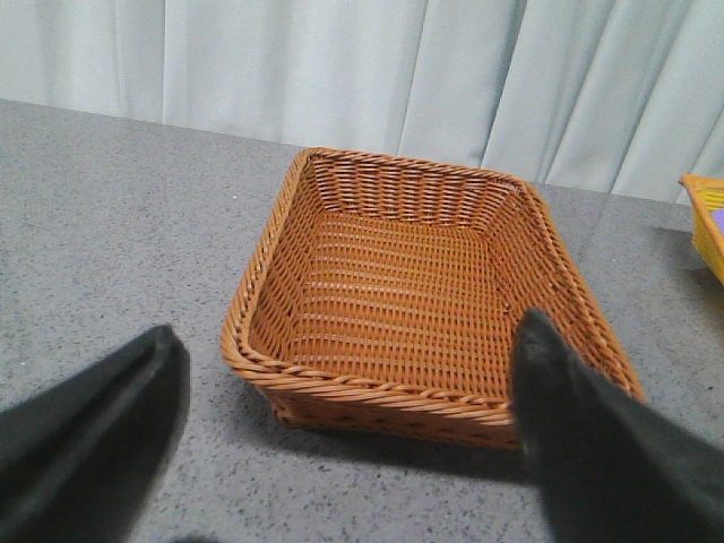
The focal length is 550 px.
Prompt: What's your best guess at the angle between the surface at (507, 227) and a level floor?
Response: Approximately 67°

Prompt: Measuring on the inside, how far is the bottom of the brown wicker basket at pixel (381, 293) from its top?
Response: Approximately 5.6 cm

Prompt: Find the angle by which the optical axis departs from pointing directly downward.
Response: Approximately 58°

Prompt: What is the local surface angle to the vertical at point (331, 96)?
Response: Approximately 2°

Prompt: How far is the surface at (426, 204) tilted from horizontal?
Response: Approximately 75°

